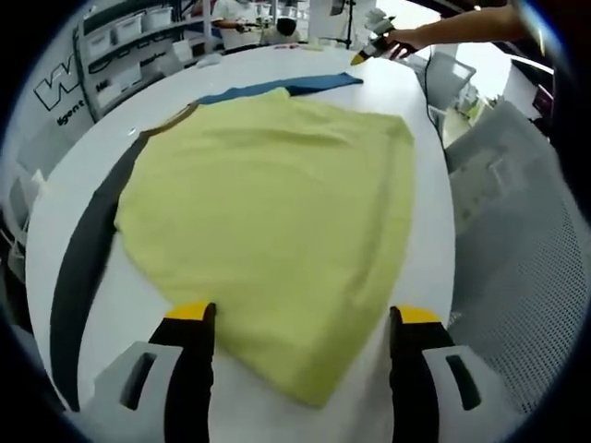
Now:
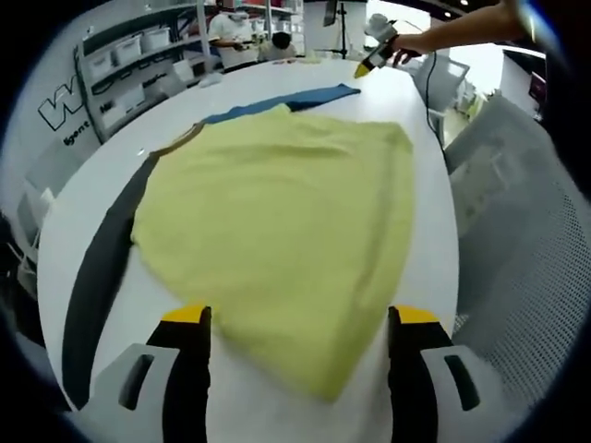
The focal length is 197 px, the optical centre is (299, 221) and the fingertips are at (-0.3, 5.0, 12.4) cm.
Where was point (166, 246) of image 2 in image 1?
[151, 235]
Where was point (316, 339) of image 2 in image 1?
[307, 339]
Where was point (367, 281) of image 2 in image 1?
[363, 278]
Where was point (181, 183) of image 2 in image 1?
[170, 165]
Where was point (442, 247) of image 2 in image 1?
[439, 247]
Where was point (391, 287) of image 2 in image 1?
[387, 286]
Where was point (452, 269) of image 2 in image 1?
[448, 268]
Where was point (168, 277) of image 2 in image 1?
[152, 268]
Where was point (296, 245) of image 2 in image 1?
[289, 238]
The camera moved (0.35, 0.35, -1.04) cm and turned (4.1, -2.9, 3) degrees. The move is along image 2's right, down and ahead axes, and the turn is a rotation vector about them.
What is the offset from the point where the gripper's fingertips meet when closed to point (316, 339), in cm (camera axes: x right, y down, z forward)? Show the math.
Same point in image 1: (307, 339)
Lens distortion: significant, but it mostly cancels in the depth
Corrected for the turn = (307, 339) rotated by (-4.1, 2.9, -3) degrees = (325, 359)
Shift in y = 359 - 339 = 20 px
Pixels from centre = 359 - 221 = 138 px
Depth = (focal length * move down - pixels from centre * move ahead) / shift = (197 * 0.35 - 138 * (-1.04)) / 20 = (68.95 - (-143.52)) / 20 = 212.47 / 20 = 10.6 cm
Right of the camera: about 1.1 cm
Down from the camera: about 7.4 cm
Offset = (right, down, depth) - fingertips = (1.1, 7.4, 10.6) - (-0.3, 5.0, 12.4) = (1.4, 2.4, -1.8) cm
Between the fingers? no
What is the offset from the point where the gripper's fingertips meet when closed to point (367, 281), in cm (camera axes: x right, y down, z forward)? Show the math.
Same point in image 1: (363, 278)
Lens distortion: small
Corrected for the turn = (363, 278) rotated by (-4.1, 2.9, -3) degrees = (379, 291)
Shift in x = 379 - 367 = 12 px
Pixels from centre = 379 - 299 = 80 px
Depth = (focal length * move right - pixels from centre * move ahead) / shift = (197 * 0.35 - 80 * (-1.04)) / 12 = (68.95 - (-83.2)) / 12 = 152.15 / 12 = 12.7 cm
Right of the camera: about 4.8 cm
Down from the camera: about 4.2 cm
Offset = (right, down, depth) - fingertips = (4.8, 4.2, 12.7) - (-0.3, 5.0, 12.4) = (5.1, -0.8, 0.3) cm
Between the fingers? no
